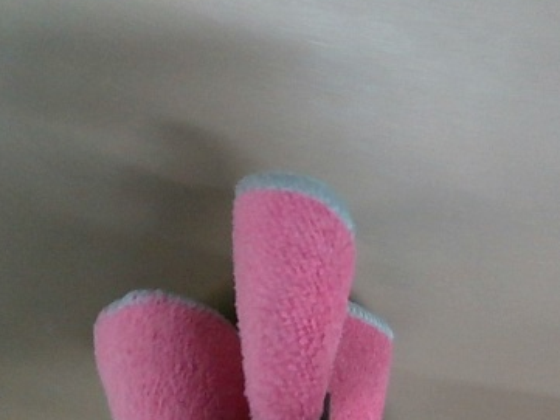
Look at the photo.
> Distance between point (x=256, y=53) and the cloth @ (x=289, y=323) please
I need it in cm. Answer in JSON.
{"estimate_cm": 12.4}
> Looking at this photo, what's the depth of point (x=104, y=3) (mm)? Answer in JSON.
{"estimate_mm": 221}
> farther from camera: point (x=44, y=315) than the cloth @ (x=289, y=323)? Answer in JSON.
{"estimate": true}
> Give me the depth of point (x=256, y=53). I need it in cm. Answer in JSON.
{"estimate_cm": 22.8}
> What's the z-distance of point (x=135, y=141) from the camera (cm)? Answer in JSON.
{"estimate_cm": 23.4}
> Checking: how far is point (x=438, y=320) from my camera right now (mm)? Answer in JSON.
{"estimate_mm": 260}
